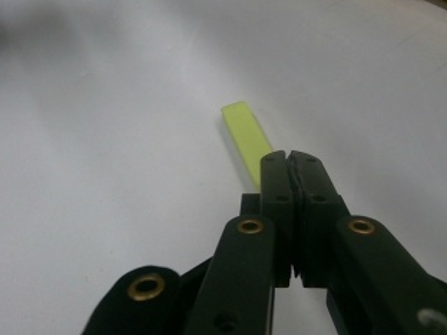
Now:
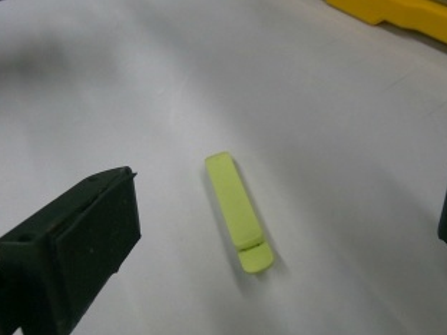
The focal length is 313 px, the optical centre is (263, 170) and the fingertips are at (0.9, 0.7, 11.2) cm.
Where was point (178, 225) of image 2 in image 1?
[196, 171]
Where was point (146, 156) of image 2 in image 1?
[159, 109]
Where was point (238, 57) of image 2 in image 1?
[246, 16]
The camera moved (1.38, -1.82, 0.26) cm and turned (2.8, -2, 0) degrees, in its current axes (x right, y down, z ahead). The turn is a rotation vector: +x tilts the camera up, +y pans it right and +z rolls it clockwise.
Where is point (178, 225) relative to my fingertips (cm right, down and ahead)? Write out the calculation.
Same point in image 1: (196, 171)
Lens distortion: small
With the camera's turn undone = (196, 171) rotated by (-2.8, 2, 0) degrees = (207, 186)
Disparity in y = 186 - 225 = -39 px
Pixels from centre = 186 - 170 = 16 px
Depth = (focal length * move down - pixels from centre * move ahead) / disparity = (313 * (-1.82) - 16 * 0.26) / (-39) = (-569.66 - 4.16) / (-39) = -573.82 / (-39) = 14.7 cm
Right of the camera = (x - centre x) * depth / focal length = (178 - 263) * 14.7 / 313 = -4.0 cm
Down from the camera = (y - centre y) * depth / focal length = (225 - 170) * 14.7 / 313 = 2.6 cm
Offset = (right, down, depth) - fingertips = (-4.0, 2.6, 14.7) - (0.9, 0.7, 11.2) = (-4.9, 1.9, 3.5) cm
Between the fingers? no
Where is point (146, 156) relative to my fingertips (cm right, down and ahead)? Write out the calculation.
Same point in image 1: (159, 109)
Lens distortion: small
With the camera's turn undone = (159, 109) rotated by (-2.8, 2, 0) degrees = (172, 125)
Disparity in y = 125 - 156 = -31 px
Pixels from centre = 125 - 170 = -45 px
Depth = (focal length * move down - pixels from centre * move ahead) / disparity = (313 * (-1.82) - (-45) * 0.26) / (-31) = (-569.66 - (-11.7)) / (-31) = -557.96 / (-31) = 18.0 cm
Right of the camera = (x - centre x) * depth / focal length = (146 - 263) * 18.0 / 313 = -6.7 cm
Down from the camera = (y - centre y) * depth / focal length = (156 - 170) * 18.0 / 313 = -0.8 cm
Offset = (right, down, depth) - fingertips = (-6.7, -0.8, 18.0) - (0.9, 0.7, 11.2) = (-7.6, -1.5, 6.8) cm
Between the fingers? no
